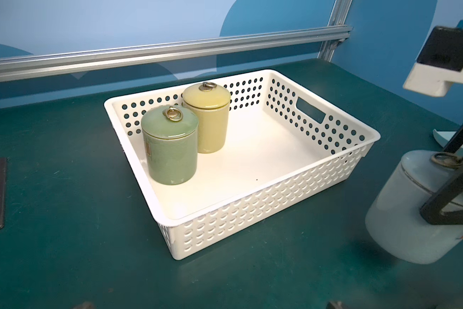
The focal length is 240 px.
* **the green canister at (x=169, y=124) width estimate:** 3 inches
